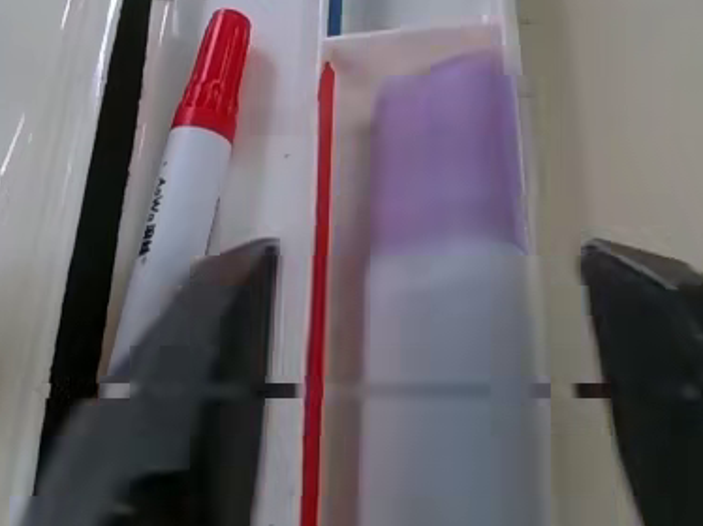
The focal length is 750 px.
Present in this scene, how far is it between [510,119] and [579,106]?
25 millimetres

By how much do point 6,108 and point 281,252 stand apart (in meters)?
0.06

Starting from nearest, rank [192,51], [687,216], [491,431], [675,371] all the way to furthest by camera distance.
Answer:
1. [675,371]
2. [491,431]
3. [687,216]
4. [192,51]

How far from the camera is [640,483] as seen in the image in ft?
0.30

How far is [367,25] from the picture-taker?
163 millimetres

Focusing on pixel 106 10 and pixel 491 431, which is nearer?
pixel 491 431

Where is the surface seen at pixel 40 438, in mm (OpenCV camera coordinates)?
(-55, 31, 133)

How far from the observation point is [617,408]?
0.10 m

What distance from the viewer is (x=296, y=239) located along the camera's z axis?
0.487 ft

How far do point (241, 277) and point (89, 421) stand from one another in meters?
0.04

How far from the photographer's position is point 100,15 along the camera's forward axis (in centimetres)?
16.9

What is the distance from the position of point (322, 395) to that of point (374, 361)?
0.01 m

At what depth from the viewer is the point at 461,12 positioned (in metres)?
0.16

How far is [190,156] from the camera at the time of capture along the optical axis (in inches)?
5.92

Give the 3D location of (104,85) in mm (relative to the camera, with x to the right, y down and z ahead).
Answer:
(-53, -39, 160)

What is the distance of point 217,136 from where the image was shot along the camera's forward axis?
0.501 ft

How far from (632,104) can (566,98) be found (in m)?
0.01

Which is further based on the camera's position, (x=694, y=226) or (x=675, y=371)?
(x=694, y=226)

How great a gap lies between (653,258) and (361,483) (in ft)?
0.19

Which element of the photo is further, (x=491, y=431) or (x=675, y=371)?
(x=491, y=431)

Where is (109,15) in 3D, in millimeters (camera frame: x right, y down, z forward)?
(-56, -57, 169)

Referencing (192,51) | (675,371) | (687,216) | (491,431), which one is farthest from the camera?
(192,51)

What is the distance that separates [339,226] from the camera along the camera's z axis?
0.478 feet
